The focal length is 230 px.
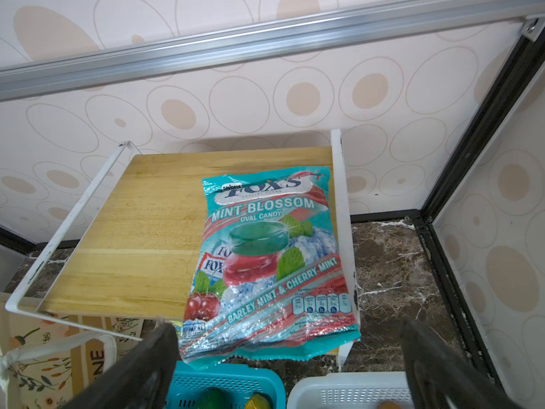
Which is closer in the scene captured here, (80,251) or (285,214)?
(285,214)

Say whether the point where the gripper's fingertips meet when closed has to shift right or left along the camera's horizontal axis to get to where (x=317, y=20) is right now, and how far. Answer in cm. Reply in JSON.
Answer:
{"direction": "right", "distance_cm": 5.0}

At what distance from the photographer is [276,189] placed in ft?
0.708

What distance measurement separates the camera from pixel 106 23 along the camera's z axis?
12.33 inches

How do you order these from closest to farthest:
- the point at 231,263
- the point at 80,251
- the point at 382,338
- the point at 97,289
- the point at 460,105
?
the point at 231,263 → the point at 97,289 → the point at 80,251 → the point at 460,105 → the point at 382,338

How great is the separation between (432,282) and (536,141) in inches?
11.84

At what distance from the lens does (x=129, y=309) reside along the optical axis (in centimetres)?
21.4

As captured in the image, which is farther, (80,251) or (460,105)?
(460,105)

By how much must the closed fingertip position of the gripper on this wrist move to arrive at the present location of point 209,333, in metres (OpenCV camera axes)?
(-0.051, 0.037, 0.073)

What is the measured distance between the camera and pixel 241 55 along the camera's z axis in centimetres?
30.3

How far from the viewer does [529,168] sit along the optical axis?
32.4 centimetres

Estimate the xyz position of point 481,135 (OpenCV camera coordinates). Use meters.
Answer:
(0.388, -0.119, 0.393)

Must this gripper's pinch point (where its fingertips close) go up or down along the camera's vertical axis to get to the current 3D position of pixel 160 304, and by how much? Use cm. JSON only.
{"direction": "down", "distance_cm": 3.4}

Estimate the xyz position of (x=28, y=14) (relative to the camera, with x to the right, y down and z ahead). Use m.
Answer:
(-0.308, -0.226, 0.311)

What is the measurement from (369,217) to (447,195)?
7.32 inches

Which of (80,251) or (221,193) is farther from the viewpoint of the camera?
(80,251)

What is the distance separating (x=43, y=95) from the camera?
15.89 inches

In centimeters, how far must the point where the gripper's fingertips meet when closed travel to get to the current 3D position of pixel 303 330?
7.5

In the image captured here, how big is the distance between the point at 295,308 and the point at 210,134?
1.232 feet

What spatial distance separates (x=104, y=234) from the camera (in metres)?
0.268

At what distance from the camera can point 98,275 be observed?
23.9cm

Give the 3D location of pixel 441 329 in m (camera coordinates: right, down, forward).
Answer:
(0.336, 0.231, 0.428)

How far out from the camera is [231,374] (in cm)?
36.5

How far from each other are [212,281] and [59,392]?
35.3 centimetres

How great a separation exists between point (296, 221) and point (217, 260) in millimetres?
71

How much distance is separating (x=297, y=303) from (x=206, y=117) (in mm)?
364

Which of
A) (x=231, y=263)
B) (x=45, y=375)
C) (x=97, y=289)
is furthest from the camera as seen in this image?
(x=45, y=375)
